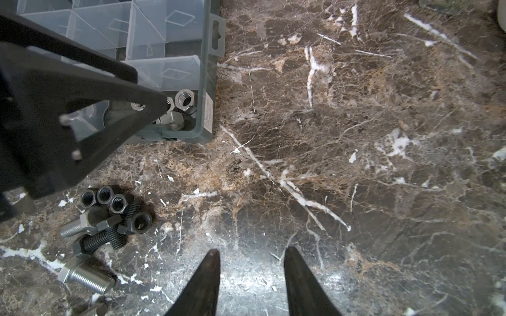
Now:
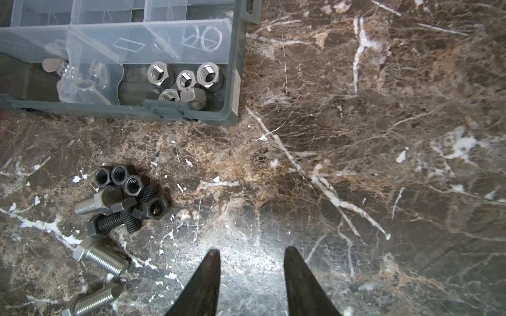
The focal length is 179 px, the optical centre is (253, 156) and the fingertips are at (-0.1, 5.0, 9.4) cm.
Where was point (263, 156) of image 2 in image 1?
[237, 166]
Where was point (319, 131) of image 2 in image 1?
[283, 141]
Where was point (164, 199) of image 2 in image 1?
[148, 214]
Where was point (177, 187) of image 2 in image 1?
[160, 201]
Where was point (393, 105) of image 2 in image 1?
[341, 116]
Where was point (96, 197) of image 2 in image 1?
[81, 218]
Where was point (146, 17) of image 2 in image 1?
[128, 56]
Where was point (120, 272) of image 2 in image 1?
[105, 290]
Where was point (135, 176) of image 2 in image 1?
[120, 195]
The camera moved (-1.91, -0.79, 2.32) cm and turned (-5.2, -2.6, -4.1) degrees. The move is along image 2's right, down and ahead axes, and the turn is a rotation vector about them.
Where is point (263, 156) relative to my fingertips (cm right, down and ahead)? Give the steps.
Match in image 1: (237, 166)
Lens distortion: small
Corrected for the turn = (237, 166) rotated by (5.2, 2.6, 4.1) degrees = (245, 149)
Parallax in x = 245 - 263 = -18 px
Pixels from centre = 245 - 253 = -8 px
Depth = (focal length * move right - pixels from centre * move ahead) / parallax = (179 * (-1.91) - (-8) * 2.32) / (-18) = (-341.89 - (-18.56)) / (-18) = -323.33 / (-18) = 18.0 cm
Right of the camera = (x - centre x) * depth / focal length = (263 - 253) * 18.0 / 179 = 1.0 cm
Down from the camera = (y - centre y) * depth / focal length = (156 - 156) * 18.0 / 179 = 0.0 cm
From the fingertips = (right, down, depth) - fingertips = (1.0, 0.0, 18.0) - (-0.1, 5.0, 9.4) = (1.1, -5.0, 8.6) cm
Would closing now pinch that exact spot? no
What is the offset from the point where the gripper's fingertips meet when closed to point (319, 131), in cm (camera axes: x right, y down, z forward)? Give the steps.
Match in image 1: (283, 141)
Lens distortion: small
Corrected for the turn = (283, 141) rotated by (5.2, 2.6, 4.1) degrees = (293, 127)
Parallax in x = 293 - 319 = -26 px
Pixels from centre = 293 - 253 = 40 px
Depth = (focal length * move right - pixels from centre * move ahead) / parallax = (179 * (-1.91) - 40 * 2.32) / (-26) = (-341.89 - 92.8) / (-26) = -434.69 / (-26) = 16.7 cm
Right of the camera = (x - centre x) * depth / focal length = (319 - 253) * 16.7 / 179 = 6.2 cm
Down from the camera = (y - centre y) * depth / focal length = (131 - 156) * 16.7 / 179 = -2.3 cm
From the fingertips = (right, down, depth) - fingertips = (6.2, -2.3, 16.7) - (-0.1, 5.0, 9.4) = (6.3, -7.3, 7.3) cm
Would closing now pinch that exact spot? no
